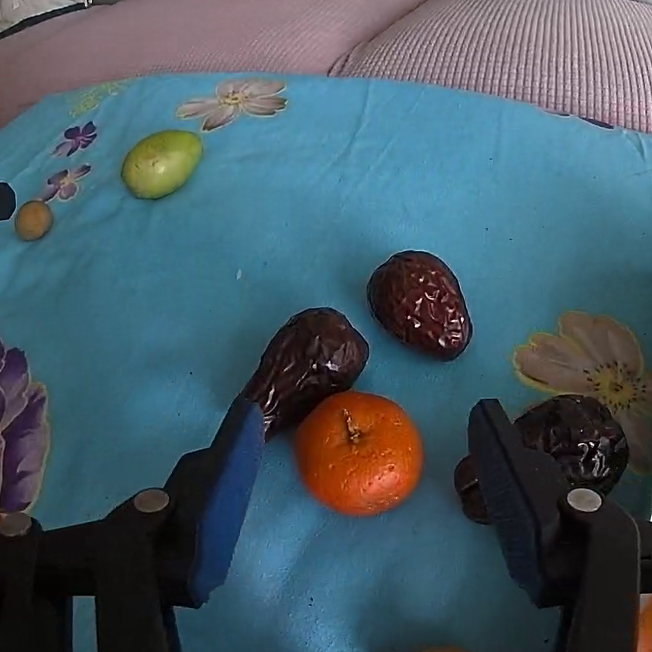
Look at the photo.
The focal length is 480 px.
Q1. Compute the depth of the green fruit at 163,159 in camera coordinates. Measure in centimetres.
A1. The depth of the green fruit at 163,159 is 25.0 cm.

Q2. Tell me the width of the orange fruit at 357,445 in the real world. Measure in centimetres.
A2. The real width of the orange fruit at 357,445 is roughly 3.7 cm.

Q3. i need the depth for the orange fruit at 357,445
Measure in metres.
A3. From the lens, the orange fruit at 357,445 is about 0.129 m away.

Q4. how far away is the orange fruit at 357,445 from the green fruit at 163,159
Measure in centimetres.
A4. Straight-line distance, the green fruit at 163,159 to the orange fruit at 357,445: 20.4 cm.

